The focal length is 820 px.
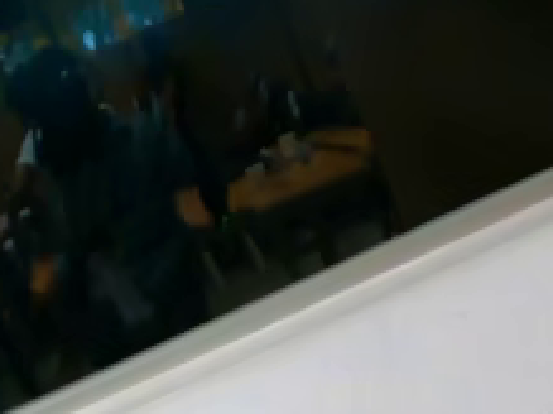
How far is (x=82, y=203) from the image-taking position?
2.576ft

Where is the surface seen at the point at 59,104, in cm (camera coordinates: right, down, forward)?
(-20.6, -9.6, 77.0)

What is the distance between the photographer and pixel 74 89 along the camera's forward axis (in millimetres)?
772

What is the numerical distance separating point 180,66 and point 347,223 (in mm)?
223

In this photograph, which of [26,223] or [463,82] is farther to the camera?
[463,82]

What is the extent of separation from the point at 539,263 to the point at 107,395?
1.256 feet

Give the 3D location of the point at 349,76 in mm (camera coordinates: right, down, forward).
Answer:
(67, -123, 822)

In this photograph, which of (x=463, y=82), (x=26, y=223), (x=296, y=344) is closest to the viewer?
(x=296, y=344)

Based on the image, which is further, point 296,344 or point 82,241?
point 82,241

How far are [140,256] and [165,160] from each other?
9.7 centimetres

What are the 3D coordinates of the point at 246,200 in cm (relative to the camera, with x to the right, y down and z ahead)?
(-3.2, -0.5, 81.8)

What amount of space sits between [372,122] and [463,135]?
0.297ft

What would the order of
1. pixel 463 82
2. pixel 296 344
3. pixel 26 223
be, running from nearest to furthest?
1. pixel 296 344
2. pixel 26 223
3. pixel 463 82

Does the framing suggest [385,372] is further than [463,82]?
No

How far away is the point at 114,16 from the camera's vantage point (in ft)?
2.543

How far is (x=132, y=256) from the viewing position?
0.801 metres

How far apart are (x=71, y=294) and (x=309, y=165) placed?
0.266 m

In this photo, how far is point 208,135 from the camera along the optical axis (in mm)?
806

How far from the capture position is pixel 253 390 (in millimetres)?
681

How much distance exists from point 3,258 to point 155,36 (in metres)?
0.257

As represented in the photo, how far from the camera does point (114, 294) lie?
799mm

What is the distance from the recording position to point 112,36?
0.776 metres

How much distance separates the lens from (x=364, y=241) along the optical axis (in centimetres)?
83.5
